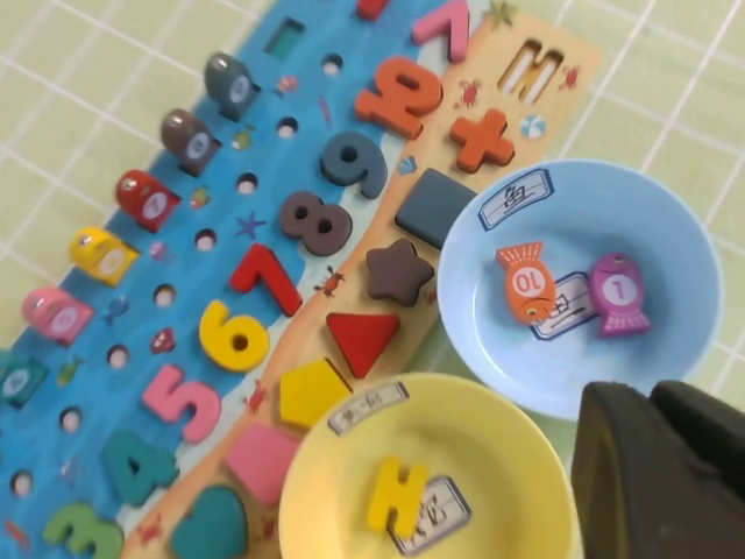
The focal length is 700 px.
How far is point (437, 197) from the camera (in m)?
0.36
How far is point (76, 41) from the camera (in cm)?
42.4
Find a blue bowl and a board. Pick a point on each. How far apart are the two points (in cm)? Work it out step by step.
Blue bowl: pixel (588, 210), depth ≈ 33.8 cm
Board: pixel (101, 390), depth ≈ 35.0 cm
Offset in the image plane ≈ 25.2 cm
Depth offset = 35.0 − 33.8 = 1.2 cm
Straight-line distance = √(offset in the image plane² + depth offset²) = √(25.2² + 1.2²) = 25.2 cm
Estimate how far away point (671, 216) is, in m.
0.32
